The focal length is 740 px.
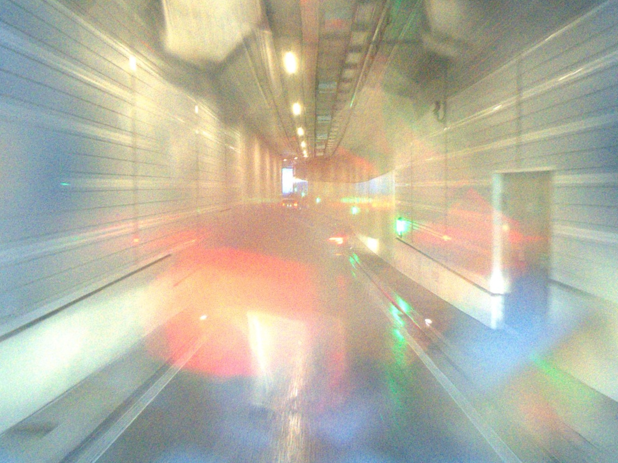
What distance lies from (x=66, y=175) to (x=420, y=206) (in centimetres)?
1228

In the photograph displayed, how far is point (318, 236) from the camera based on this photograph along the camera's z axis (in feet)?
75.3

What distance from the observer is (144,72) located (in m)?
9.70

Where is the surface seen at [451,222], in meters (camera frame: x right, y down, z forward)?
(2.72, -0.17, 14.04)

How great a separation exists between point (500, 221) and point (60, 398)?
264 inches

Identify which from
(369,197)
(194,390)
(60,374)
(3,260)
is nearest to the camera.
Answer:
(3,260)

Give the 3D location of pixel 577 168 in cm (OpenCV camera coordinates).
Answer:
(272, -61, 738)

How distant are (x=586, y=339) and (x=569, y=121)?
2137 mm

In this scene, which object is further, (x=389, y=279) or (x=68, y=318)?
(x=389, y=279)

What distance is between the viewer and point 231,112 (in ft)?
67.0

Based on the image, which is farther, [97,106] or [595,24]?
[97,106]

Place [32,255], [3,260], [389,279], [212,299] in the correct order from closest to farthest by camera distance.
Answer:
[3,260]
[32,255]
[212,299]
[389,279]

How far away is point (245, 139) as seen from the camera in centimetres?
2475

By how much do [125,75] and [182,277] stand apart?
175 inches

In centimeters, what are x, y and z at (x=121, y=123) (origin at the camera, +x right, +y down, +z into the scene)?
(-215, -118, 853)

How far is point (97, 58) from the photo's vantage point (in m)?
7.53

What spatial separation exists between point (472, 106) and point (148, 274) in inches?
229

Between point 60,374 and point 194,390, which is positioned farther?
point 194,390

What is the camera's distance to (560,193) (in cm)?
789

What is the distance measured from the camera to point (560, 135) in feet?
25.9

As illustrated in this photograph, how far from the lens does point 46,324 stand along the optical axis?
6.01 metres

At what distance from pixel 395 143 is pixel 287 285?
5495 mm

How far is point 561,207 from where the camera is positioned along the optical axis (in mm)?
7878
